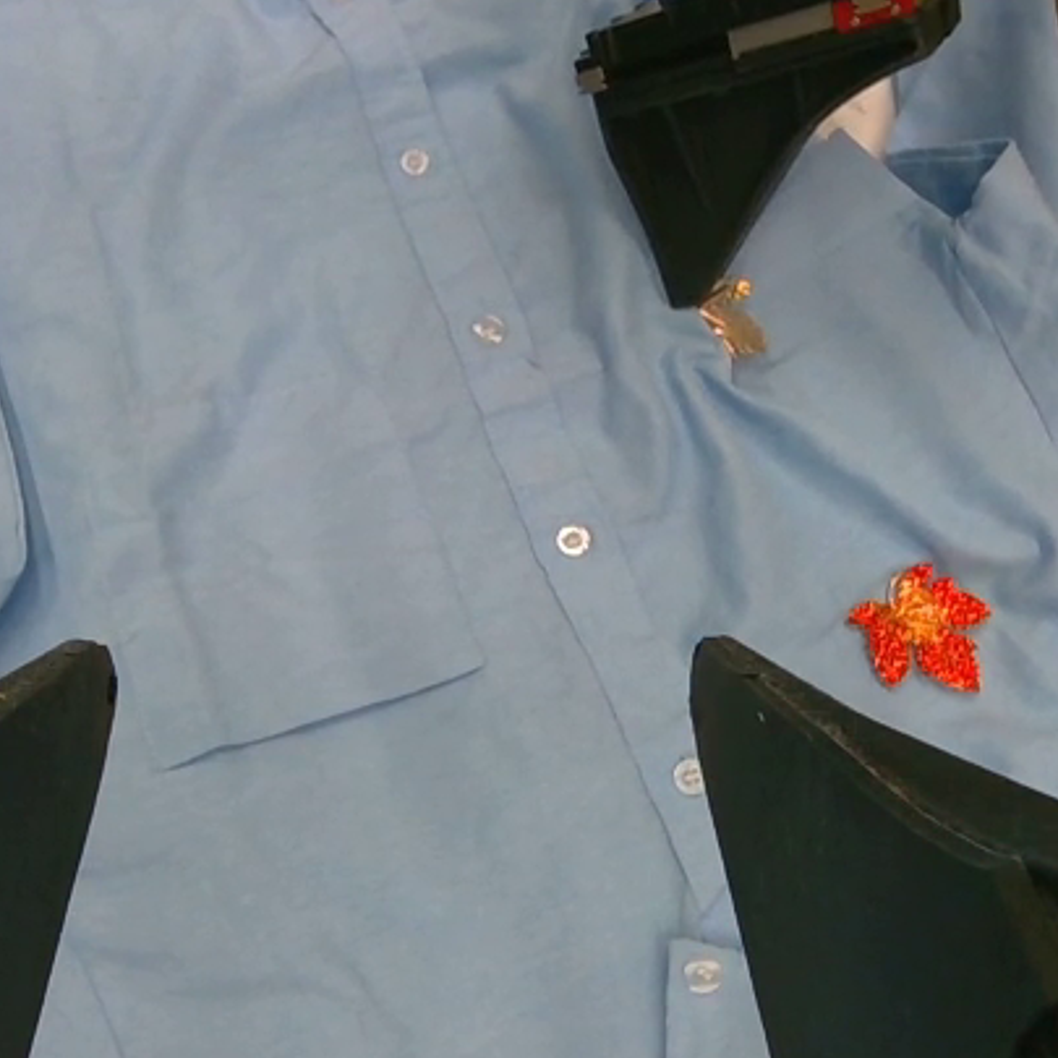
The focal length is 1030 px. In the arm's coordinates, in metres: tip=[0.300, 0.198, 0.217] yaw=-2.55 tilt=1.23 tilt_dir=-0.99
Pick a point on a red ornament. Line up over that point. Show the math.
Red ornament: pixel (928, 609)
Where the gripper would land: (398, 801)
Offset right in the picture ≈ 0.184 m
Offset up in the picture ≈ 0.064 m
Picture right, in the arm's axes = (cos(yaw), sin(yaw)) = (cos(-2.55), sin(-2.55)) = (-0.830, -0.558)
Picture up, in the arm's axes = (-sin(yaw), cos(yaw)) = (0.558, -0.830)
Move = offset right · picture right + offset up · picture up = 0.184 · (-0.830, -0.558) + 0.064 · (0.558, -0.830) = (-0.117, -0.156) m
New position = tip + move = (0.300, 0.198) + (-0.117, -0.156) = (0.183, 0.042) m
Distance to move = √((-0.117)² + (-0.156)²) = 0.195 m
Lined up before the move (within 0.02 m)? 0.195 ≥ 0.02, so no
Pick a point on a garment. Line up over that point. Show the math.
Garment: pixel (165, 291)
Where the gripper would land: (398, 801)
Offset right in the picture ≈ -0.091 m
Offset up in the picture ≈ 0.190 m
Picture right, in the arm's axes = (cos(yaw), sin(yaw)) = (cos(-2.55), sin(-2.55)) = (-0.830, -0.558)
Picture up, in the arm's axes = (-sin(yaw), cos(yaw)) = (0.558, -0.830)
Move = offset right · picture right + offset up · picture up = -0.091 · (-0.830, -0.558) + 0.190 · (0.558, -0.830) = (0.182, -0.107) m
New position = tip + move = (0.300, 0.198) + (0.182, -0.107) = (0.482, 0.091) m
Distance to move = √(0.182² + (-0.107)²) = 0.211 m
Lined up before the move (within 0.02 m)? 0.211 ≥ 0.02, so no
